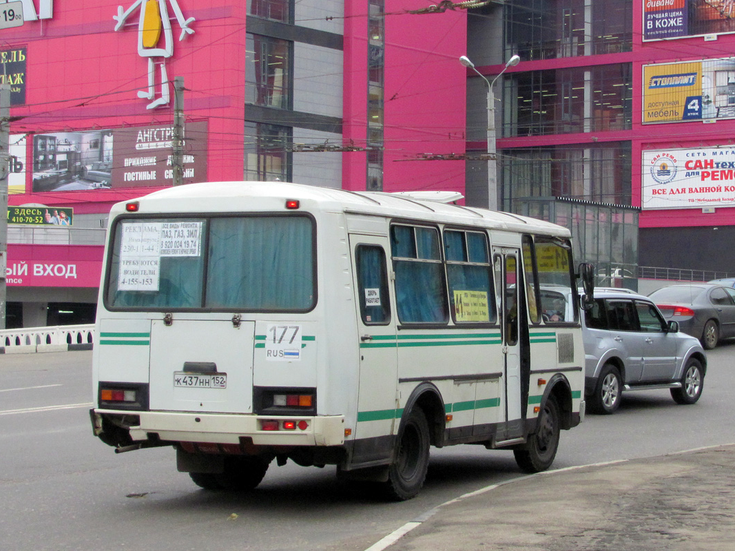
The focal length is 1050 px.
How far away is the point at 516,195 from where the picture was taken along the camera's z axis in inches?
2689

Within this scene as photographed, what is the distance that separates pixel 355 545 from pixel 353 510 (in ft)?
5.00

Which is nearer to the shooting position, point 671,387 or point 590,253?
point 671,387

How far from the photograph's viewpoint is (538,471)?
1081 centimetres

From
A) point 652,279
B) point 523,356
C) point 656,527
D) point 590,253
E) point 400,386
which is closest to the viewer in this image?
point 656,527

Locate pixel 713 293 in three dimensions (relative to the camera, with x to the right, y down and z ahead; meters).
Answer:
(8.34, 0.44, 25.34)

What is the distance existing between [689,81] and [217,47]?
1092 inches

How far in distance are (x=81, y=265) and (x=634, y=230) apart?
2287 centimetres

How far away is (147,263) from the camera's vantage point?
27.4 feet

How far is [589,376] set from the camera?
15.5m

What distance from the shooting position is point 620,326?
16097 mm

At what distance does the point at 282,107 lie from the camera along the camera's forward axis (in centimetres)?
5326

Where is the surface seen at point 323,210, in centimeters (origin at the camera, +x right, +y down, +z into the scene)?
(-33, -49, 786)

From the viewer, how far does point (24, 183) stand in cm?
5728

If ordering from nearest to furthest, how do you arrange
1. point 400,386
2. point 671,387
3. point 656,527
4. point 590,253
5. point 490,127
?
1. point 656,527
2. point 400,386
3. point 671,387
4. point 490,127
5. point 590,253

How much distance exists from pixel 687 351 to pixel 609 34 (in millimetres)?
50749

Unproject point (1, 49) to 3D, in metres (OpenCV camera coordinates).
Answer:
(-20.31, -12.54, 58.06)

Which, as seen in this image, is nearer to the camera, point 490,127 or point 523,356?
point 523,356

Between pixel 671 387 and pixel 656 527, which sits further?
pixel 671 387

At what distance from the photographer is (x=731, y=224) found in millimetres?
61262

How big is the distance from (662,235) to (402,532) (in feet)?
194

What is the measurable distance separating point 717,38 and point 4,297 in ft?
150

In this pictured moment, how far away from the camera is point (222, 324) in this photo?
791 cm
